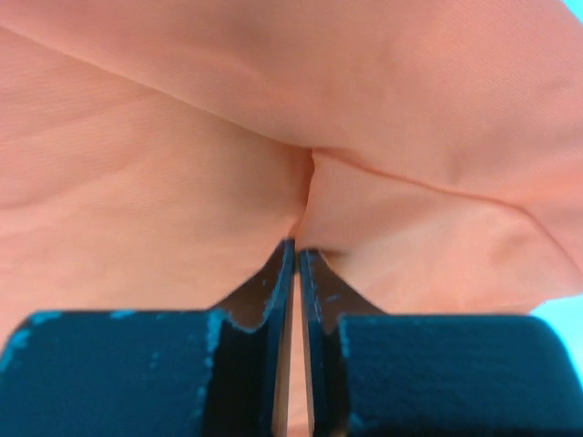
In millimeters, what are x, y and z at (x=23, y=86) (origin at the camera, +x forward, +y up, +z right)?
(143, 54, -109)

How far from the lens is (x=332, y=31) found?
14.0 cm

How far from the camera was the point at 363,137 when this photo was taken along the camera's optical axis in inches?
6.53

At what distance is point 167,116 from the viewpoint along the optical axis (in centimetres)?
15.9

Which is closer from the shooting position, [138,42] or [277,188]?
[138,42]

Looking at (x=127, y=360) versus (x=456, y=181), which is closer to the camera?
(x=127, y=360)

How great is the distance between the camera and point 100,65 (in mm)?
139

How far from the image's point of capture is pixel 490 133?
16.4 centimetres

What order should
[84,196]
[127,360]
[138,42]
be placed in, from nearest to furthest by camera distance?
[127,360], [138,42], [84,196]

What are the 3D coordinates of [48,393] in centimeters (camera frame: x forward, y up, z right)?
(3.3, -1.7, -2.3)

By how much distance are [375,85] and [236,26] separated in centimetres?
6.5

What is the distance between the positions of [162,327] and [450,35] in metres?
0.156

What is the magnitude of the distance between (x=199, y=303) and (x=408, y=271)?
0.123 meters

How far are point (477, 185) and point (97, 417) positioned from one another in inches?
7.55

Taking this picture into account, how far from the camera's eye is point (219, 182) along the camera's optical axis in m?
0.176

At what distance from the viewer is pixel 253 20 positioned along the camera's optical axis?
0.125 m

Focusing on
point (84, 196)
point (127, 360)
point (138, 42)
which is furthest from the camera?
point (84, 196)

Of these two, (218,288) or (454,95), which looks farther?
(218,288)

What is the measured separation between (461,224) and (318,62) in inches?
4.72

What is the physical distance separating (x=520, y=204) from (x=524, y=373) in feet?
0.620

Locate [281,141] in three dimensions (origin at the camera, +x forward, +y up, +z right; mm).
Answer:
(169, 37, -4)

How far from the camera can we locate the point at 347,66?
15.0 centimetres

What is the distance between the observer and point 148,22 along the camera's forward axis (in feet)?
0.409
